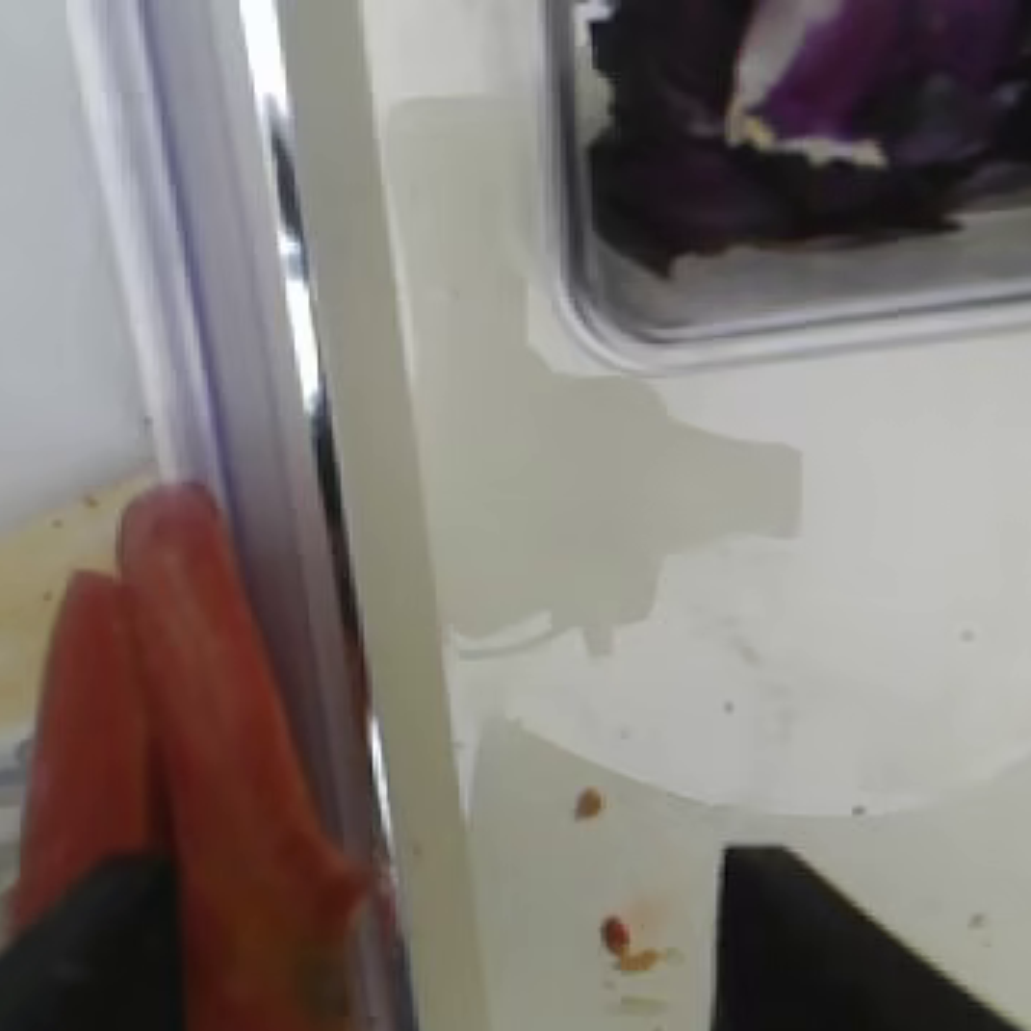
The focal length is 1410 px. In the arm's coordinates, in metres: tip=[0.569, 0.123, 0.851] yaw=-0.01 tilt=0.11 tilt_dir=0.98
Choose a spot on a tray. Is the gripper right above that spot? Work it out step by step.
Tray: at (812, 662)
Going straight down, the gripper lands at: (411, 703)
Gap right in the image ~ 0.052 m
Gap up in the image ~ 0.005 m
Image right, in the arm's axes = (cos(yaw), sin(yaw)) = (cos(-0.01), sin(-0.01)) = (1.000, -0.010)
Image up, in the arm's axes = (-sin(yaw), cos(yaw)) = (0.010, 1.000)
Move = gap right * image right + gap up * image up = 0.052 * (1.000, -0.010) + 0.005 * (0.010, 1.000) = (0.052, 0.004) m
Goal = tip + move = (0.569, 0.123) + (0.052, 0.004) = (0.621, 0.127) m
Length of the move = sqrt(0.052**2 + 0.004**2) = 0.052 m
Lined up (within 0.02 m)? 0.052 >= 0.02, so no
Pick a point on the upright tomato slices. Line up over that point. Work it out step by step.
Upright tomato slices: at (249, 954)
Going straight down, the gripper lands at: (411, 703)
Gap right in the image ~ -0.019 m
Gap up in the image ~ -0.010 m
Image right, in the arm's axes = (cos(yaw), sin(yaw)) = (cos(-0.01), sin(-0.01)) = (1.000, -0.010)
Image up, in the arm's axes = (-sin(yaw), cos(yaw)) = (0.010, 1.000)
Move = gap right * image right + gap up * image up = -0.019 * (1.000, -0.010) + (-0.010) * (0.010, 1.000) = (-0.019, -0.010) m
Goal = tip + move = (0.569, 0.123) + (-0.019, -0.010) = (0.550, 0.113) m
Length of the move = sqrt((-0.019)**2 + (-0.010)**2) = 0.021 m
Lined up to begin with (within 0.02 m)? 0.021 >= 0.02, so no
